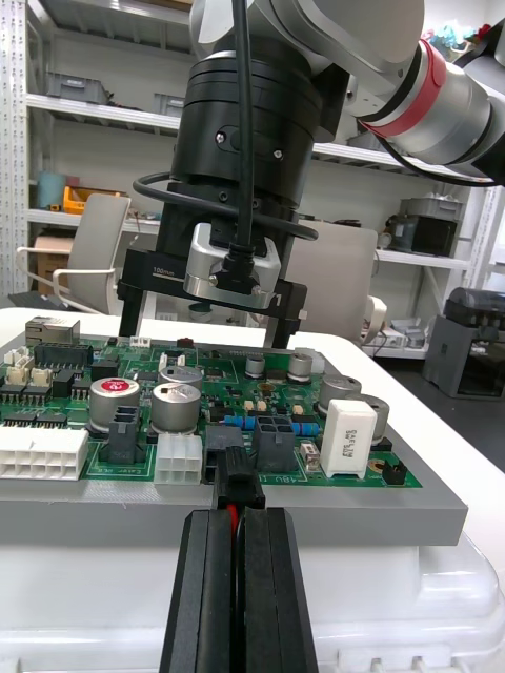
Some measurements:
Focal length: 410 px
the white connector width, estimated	0.6 in
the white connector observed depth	5.1 in
